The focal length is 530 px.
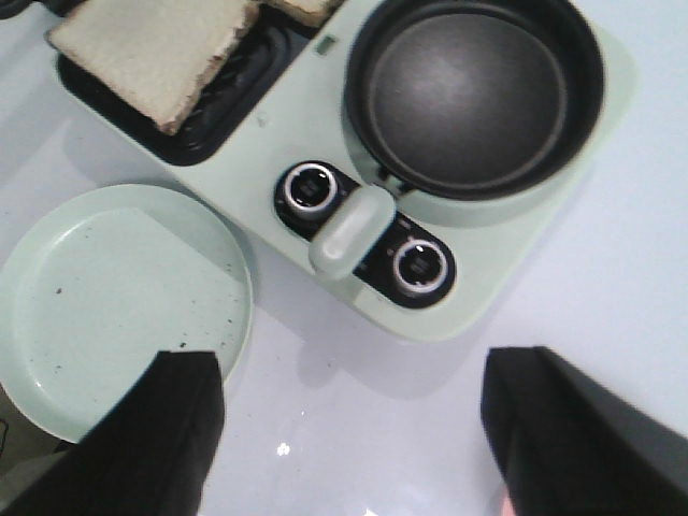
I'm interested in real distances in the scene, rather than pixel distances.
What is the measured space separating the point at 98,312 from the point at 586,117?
0.363m

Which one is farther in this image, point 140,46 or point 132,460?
point 140,46

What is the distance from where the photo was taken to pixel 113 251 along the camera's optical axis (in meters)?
0.399

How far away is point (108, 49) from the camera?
353mm

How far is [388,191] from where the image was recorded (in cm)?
34.9

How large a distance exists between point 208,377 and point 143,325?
313 millimetres

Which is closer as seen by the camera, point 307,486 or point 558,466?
point 558,466

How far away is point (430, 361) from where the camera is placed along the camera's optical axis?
1.269 ft

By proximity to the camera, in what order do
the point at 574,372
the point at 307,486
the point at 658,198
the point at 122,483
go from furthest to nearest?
the point at 658,198
the point at 307,486
the point at 574,372
the point at 122,483

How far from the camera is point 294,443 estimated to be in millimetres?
376

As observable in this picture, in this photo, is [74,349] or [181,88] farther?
[74,349]

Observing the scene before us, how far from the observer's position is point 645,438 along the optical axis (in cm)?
7.7

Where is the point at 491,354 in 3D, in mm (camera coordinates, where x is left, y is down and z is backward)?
(-31, 22, -109)

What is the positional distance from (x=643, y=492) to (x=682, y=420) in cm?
37.9

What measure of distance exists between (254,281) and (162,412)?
1.022 ft

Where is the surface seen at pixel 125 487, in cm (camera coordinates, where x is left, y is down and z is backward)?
(2.9, 3.3, -7.3)

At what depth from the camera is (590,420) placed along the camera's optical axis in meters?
0.084

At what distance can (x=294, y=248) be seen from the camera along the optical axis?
0.343m

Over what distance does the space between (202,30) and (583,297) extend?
1.074 feet

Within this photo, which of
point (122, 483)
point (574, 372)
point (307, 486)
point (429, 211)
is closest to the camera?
point (122, 483)

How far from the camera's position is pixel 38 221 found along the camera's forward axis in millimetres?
409

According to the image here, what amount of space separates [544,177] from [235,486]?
0.295 meters

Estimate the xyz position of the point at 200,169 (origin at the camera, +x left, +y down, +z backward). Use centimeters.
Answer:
(9.4, -5.1, -35.4)
